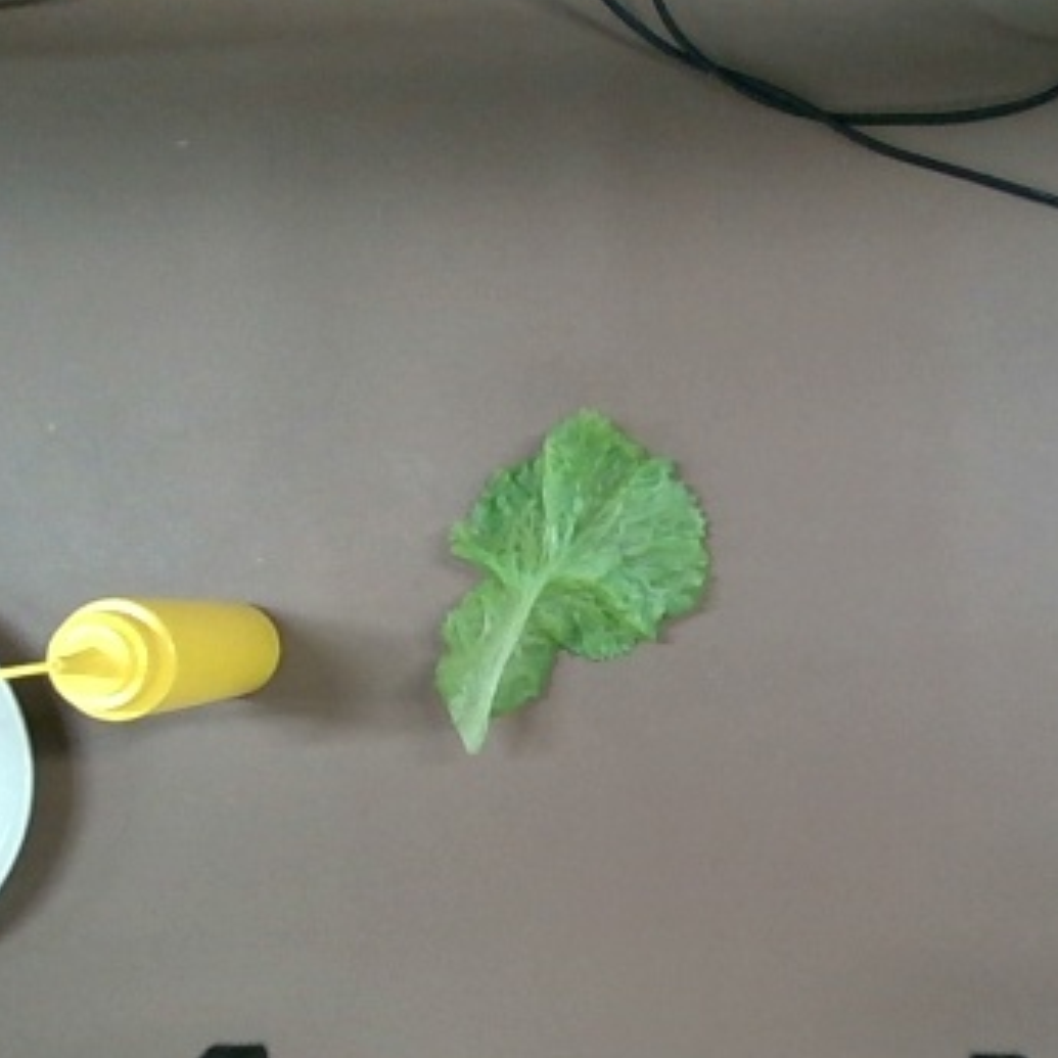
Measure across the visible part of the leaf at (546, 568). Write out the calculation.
Actual size ≈ 14.1 cm
Endpoints: (442, 634), (681, 484)
Size in the image = √((681 - 442)² + (634 - 484)²) = 282 px
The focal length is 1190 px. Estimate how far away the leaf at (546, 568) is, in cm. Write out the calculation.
Distance from the camera = focal length · actual size / size in the image = 1190 · 14.1 / 282 = 59.5 cm
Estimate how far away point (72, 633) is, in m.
0.450
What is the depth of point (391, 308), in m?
0.599
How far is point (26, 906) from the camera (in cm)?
59.9
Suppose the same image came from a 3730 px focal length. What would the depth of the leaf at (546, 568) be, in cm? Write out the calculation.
Distance from the camera = focal length · actual size / size in the image = 3730 · 14.1 / 282 = 186.5 cm
